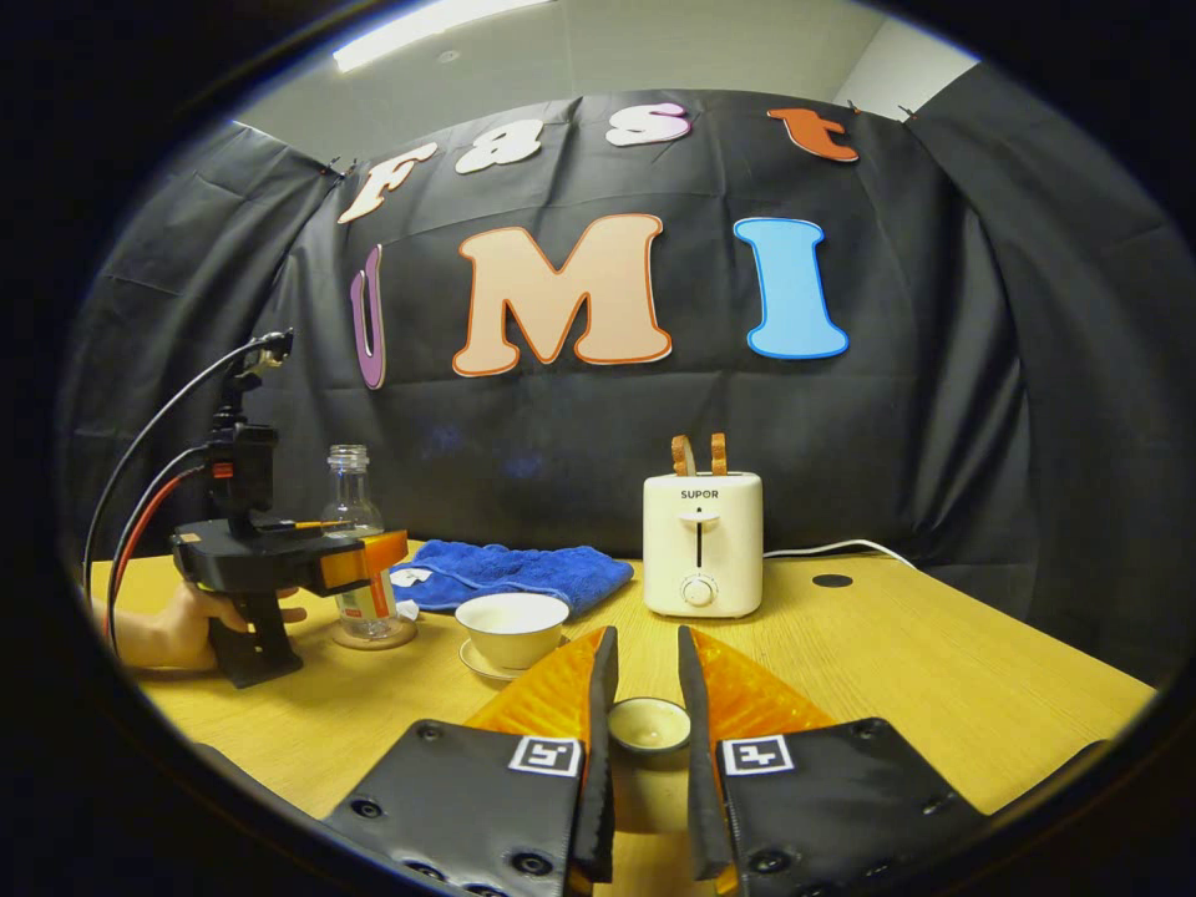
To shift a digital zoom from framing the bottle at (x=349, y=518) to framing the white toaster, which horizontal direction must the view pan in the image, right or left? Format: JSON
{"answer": "right"}
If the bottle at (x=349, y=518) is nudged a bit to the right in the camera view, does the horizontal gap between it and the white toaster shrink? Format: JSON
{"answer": "yes"}
